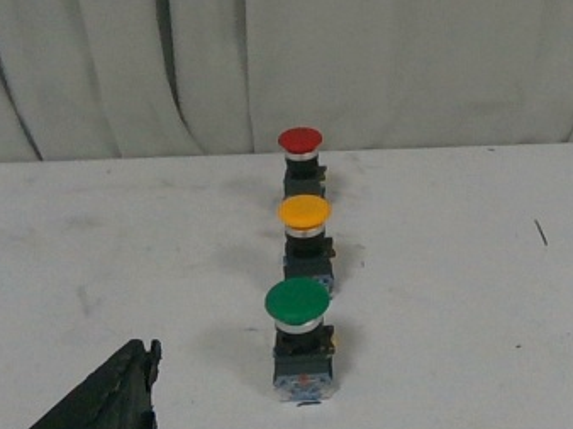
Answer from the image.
**Question:** Tell me the along-axis distance from the gripper's tips to the upright yellow button at [305, 216].
**Answer:** I'd say 327 mm.

**Question:** The upright yellow button at [305, 216]: left or right of the hand?
**Answer:** Confirmed: left.

